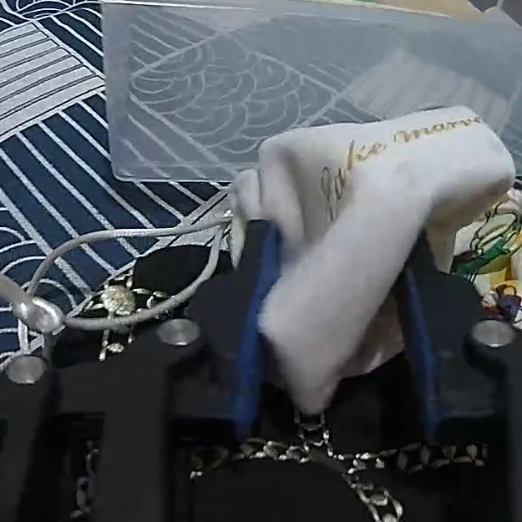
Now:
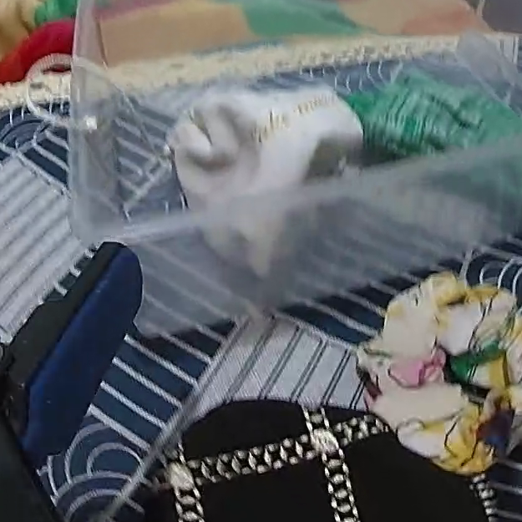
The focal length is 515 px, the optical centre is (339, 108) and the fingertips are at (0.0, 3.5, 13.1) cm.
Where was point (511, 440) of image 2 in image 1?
[517, 324]
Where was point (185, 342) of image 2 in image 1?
[158, 196]
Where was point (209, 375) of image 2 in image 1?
[177, 231]
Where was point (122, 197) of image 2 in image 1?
[130, 68]
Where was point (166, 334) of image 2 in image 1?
[139, 183]
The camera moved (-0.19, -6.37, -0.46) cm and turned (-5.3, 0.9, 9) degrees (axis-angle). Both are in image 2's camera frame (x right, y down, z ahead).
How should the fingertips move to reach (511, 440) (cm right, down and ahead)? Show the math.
Same point in image 1: (517, 324)
Lens distortion: too large to triangulate
Depth by eye ≈ 12.2 cm
Right of the camera ≈ 5.1 cm
Down from the camera ≈ 9.8 cm
Offset = (right, down, depth) − fingertips = (5.1, 9.8, 12.2) − (0.0, 3.5, 13.1) = (5.1, 6.3, -0.9) cm
Between the fingers? no
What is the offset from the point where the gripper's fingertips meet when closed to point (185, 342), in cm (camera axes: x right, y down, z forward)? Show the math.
Same point in image 1: (158, 196)
Lens distortion: too large to triangulate
Depth by eye ≈ 17.3 cm
Right of the camera ≈ -5.8 cm
Down from the camera ≈ 8.8 cm
Offset = (right, down, depth) − fingertips = (-5.8, 8.8, 17.3) − (0.0, 3.5, 13.1) = (-5.8, 5.3, 4.2) cm
Between the fingers? no
